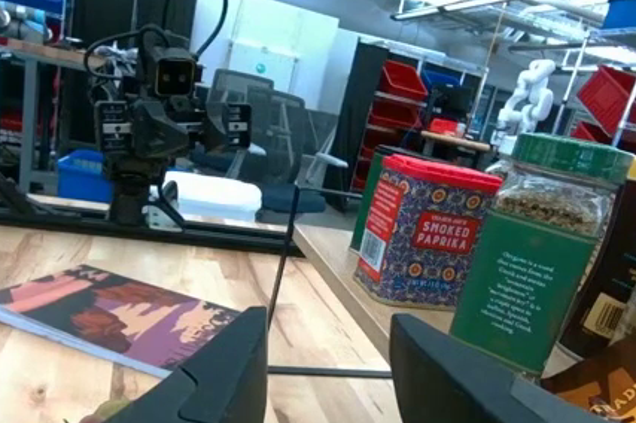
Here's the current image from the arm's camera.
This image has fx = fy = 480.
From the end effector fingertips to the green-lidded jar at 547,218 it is 5in.
